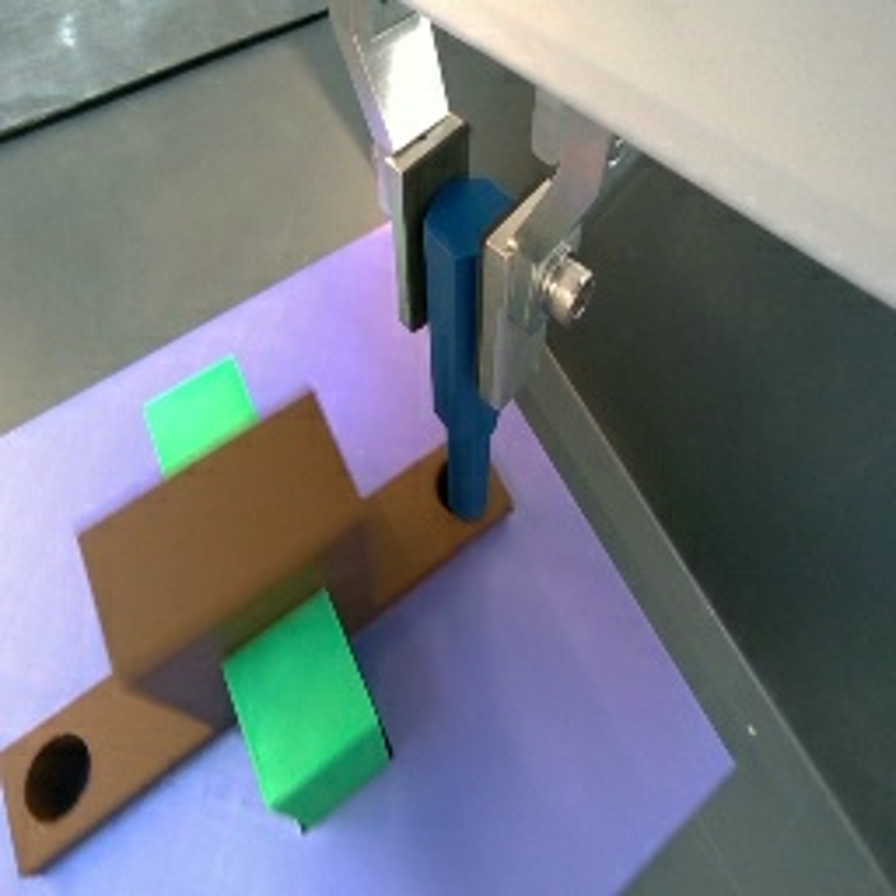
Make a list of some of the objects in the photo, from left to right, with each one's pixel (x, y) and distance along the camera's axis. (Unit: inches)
1. brown block: [106, 747]; 6.8 in
2. brown block: [183, 575]; 4.9 in
3. green block: [208, 407]; 6.7 in
4. green block: [309, 726]; 5.3 in
5. brown block: [407, 533]; 8.0 in
6. purple board: [547, 740]; 7.3 in

